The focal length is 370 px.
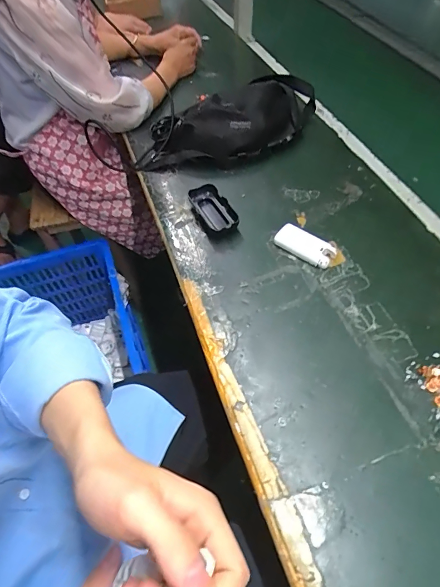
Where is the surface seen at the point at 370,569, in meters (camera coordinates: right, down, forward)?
(0.145, 0.267, 0.360)

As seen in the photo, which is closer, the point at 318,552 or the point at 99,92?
the point at 318,552

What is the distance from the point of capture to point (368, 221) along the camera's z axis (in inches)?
24.50

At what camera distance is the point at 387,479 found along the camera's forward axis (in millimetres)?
400

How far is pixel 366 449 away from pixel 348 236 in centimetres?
33.4

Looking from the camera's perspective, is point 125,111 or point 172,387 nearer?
point 172,387

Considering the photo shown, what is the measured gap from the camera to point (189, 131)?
0.69m

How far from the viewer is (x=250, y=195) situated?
26.17 inches

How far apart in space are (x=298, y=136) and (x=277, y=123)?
0.05 m

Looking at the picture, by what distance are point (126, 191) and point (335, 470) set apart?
728 mm

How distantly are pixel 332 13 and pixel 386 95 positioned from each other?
1.012 feet

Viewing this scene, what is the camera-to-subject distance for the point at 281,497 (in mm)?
396

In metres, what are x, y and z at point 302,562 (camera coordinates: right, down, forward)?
(0.081, 0.264, 0.365)

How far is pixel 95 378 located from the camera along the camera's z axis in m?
0.33

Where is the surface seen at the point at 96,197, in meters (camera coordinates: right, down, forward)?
(-0.288, -0.224, 0.869)

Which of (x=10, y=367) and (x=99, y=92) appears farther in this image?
(x=99, y=92)

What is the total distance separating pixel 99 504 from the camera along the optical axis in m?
0.21

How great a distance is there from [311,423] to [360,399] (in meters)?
0.07

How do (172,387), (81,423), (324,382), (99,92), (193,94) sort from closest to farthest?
1. (81,423)
2. (324,382)
3. (172,387)
4. (99,92)
5. (193,94)

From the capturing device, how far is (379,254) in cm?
58.3

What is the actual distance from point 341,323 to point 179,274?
9.84 inches

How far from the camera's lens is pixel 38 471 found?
424 mm

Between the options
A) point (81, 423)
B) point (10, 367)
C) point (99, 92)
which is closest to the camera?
point (81, 423)
